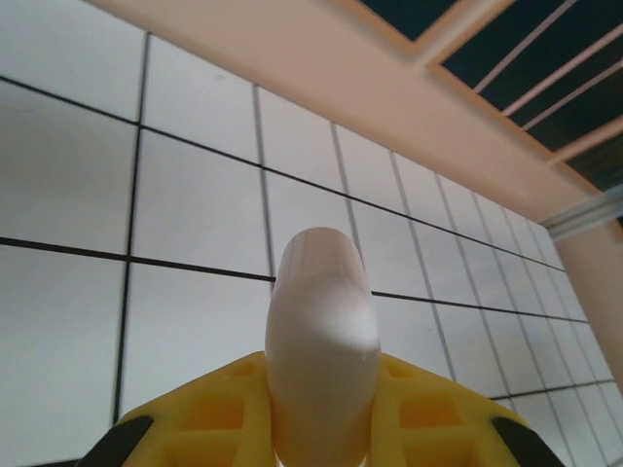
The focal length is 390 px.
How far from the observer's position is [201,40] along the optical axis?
0.327 meters

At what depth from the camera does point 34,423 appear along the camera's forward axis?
16.4 cm

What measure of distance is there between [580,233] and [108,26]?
0.879 meters

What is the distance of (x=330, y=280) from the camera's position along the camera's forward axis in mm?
70

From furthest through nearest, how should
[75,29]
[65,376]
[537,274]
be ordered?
[537,274] → [75,29] → [65,376]

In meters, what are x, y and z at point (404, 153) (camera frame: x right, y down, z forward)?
(0.127, -0.110, 0.513)

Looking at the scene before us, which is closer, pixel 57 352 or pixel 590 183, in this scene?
pixel 57 352

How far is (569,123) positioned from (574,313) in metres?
0.350

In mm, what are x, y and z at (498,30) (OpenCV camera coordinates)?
(181, -196, 365)

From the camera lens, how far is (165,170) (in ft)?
0.858

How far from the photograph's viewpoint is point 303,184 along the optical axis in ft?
1.144

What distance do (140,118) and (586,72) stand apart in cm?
47.4

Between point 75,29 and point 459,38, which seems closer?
point 75,29

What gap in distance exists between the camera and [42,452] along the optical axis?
0.162 metres

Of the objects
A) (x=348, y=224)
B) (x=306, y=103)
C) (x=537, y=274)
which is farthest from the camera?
(x=537, y=274)

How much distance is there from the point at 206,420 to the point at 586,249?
2.988ft

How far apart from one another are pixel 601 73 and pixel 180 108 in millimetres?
465

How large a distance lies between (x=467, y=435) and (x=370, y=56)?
1.220 feet

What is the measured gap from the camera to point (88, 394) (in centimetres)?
18.0

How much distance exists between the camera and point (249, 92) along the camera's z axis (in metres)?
0.355

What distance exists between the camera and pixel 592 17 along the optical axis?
0.368m

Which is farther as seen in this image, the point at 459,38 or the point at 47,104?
the point at 459,38

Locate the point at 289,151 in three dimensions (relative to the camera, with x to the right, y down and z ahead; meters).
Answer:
(-0.019, -0.078, 0.356)
